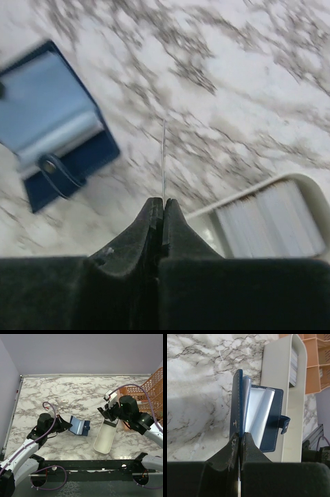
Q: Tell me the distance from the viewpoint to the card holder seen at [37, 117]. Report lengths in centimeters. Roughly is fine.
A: 29
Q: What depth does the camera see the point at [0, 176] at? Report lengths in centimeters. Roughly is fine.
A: 38
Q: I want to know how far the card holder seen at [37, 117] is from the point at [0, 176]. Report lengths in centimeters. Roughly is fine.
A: 14
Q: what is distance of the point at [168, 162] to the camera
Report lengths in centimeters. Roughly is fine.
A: 39
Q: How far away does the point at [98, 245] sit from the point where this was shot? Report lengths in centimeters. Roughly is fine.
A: 37
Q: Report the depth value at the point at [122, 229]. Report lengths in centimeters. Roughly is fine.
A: 37
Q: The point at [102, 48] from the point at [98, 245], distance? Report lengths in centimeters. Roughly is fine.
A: 27
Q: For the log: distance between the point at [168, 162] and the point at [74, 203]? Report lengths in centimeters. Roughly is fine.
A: 13
